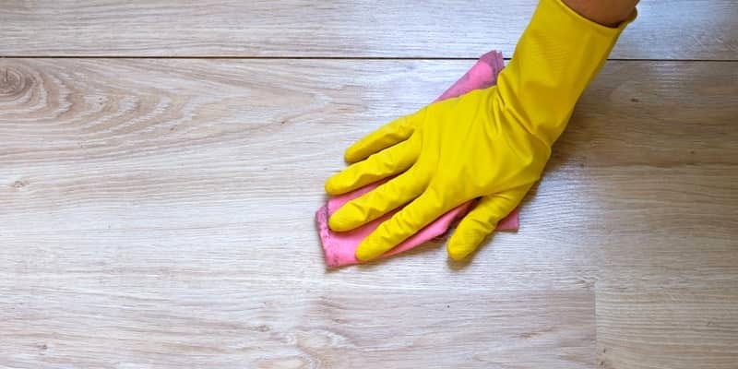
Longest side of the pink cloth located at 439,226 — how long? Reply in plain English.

close to 0.220 meters

